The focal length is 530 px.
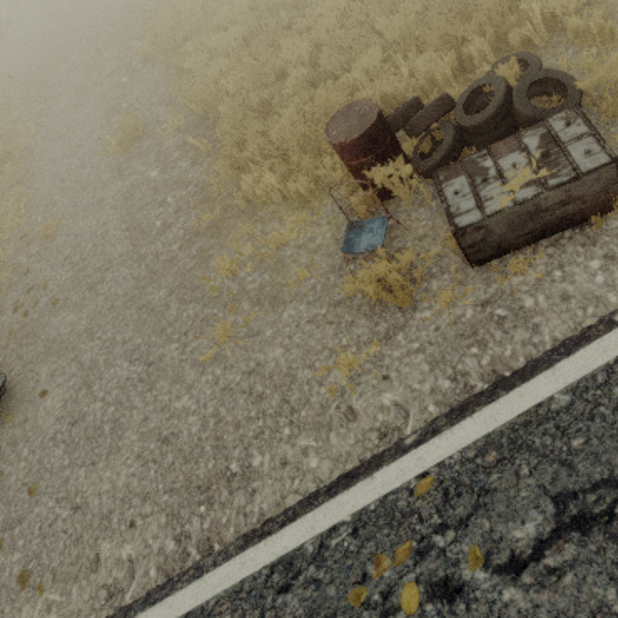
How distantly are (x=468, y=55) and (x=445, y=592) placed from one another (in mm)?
5366

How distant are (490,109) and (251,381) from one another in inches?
130

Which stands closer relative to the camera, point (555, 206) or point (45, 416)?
point (555, 206)

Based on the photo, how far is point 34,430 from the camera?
647 cm

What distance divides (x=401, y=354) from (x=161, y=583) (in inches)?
96.6

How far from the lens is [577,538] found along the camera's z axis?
2.88m

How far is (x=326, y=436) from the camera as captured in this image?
4.30m

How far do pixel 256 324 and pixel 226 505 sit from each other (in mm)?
1648

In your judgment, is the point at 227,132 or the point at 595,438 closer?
the point at 595,438

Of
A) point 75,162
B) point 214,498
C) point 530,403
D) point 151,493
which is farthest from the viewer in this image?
point 75,162

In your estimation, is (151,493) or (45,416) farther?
(45,416)

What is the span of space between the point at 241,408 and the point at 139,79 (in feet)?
31.9

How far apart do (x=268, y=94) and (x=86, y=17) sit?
47.2ft

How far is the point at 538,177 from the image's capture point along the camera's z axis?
149 inches

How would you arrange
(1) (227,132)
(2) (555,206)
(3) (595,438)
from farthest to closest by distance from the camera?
(1) (227,132)
(2) (555,206)
(3) (595,438)

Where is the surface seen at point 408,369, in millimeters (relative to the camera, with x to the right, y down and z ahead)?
(794, 460, 4206)

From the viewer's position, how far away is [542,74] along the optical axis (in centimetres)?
439

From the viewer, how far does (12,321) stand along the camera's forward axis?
8604 mm

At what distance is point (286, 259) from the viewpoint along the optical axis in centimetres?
569

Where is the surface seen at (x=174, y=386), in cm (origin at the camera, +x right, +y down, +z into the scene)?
(-128, 72, 560)

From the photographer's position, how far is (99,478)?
18.0 ft

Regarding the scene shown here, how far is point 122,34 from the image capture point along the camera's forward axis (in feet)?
48.4

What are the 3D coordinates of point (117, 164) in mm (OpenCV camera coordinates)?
(-3395, -2654, 9872)
